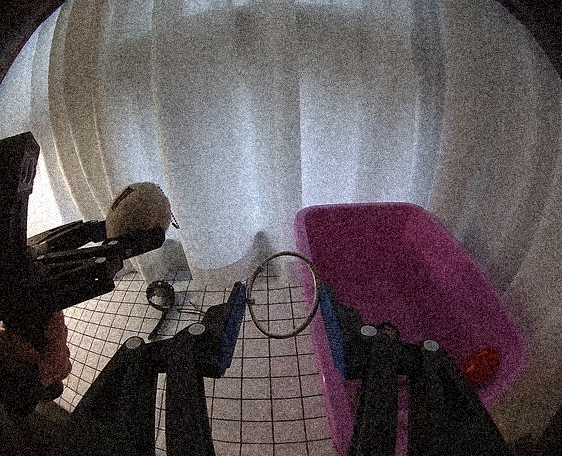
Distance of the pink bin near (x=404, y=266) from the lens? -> 387 millimetres
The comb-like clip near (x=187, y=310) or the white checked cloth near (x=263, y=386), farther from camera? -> the comb-like clip
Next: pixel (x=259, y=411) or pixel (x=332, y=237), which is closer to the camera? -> pixel (x=259, y=411)
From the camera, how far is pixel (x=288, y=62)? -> 222 millimetres
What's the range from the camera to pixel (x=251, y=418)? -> 238 millimetres
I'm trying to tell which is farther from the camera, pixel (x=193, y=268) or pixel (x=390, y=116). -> pixel (x=193, y=268)
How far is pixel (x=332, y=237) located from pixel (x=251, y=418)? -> 330 millimetres
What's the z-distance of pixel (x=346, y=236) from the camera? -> 377 millimetres
